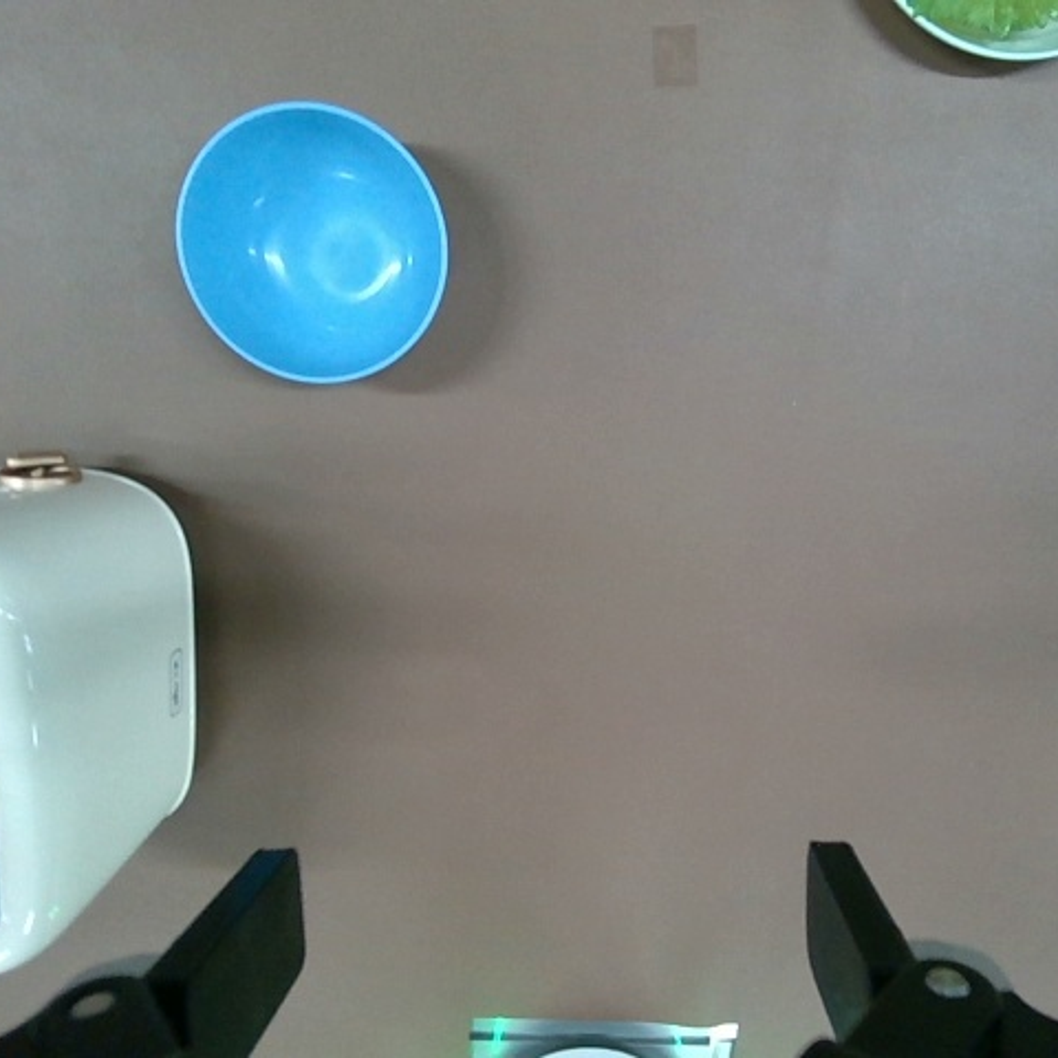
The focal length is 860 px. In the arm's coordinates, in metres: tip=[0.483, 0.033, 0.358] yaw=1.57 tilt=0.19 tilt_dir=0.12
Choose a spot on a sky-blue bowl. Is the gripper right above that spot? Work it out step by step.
Sky-blue bowl: at (309, 219)
Spot straight below the gripper: (581, 476)
Offset right in the picture ~ -0.142 m
Offset up in the picture ~ 0.148 m
Picture right, in the arm's axes = (cos(yaw), sin(yaw)) = (cos(1.57), sin(1.57)) = (0.001, 1.000)
Picture up, in the arm's axes = (-sin(yaw), cos(yaw)) = (-1.000, 0.001)
Move = offset right * picture right + offset up * picture up = -0.142 * (0.001, 1.000) + 0.148 * (-1.000, 0.001) = (-0.148, -0.142) m
Goal = tip + move = (0.483, 0.033) + (-0.148, -0.142) = (0.335, -0.109) m
Length of the move = sqrt((-0.148)**2 + (-0.142)**2) = 0.205 m
Lined up (within 0.02 m)? 0.205 >= 0.02, so no
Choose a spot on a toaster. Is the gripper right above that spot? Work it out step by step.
Toaster: at (45, 567)
Spot straight below the gripper: (581, 476)
Offset right in the picture ~ -0.245 m
Offset up in the picture ~ -0.010 m
Picture right, in the arm's axes = (cos(yaw), sin(yaw)) = (cos(1.57), sin(1.57)) = (0.001, 1.000)
Picture up, in the arm's axes = (-sin(yaw), cos(yaw)) = (-1.000, 0.001)
Move = offset right * picture right + offset up * picture up = -0.245 * (0.001, 1.000) + (-0.010) * (-1.000, 0.001) = (0.010, -0.245) m
Goal = tip + move = (0.483, 0.033) + (0.010, -0.245) = (0.493, -0.212) m
Length of the move = sqrt(0.010**2 + (-0.245)**2) = 0.245 m
Lined up (within 0.02 m)? 0.245 >= 0.02, so no
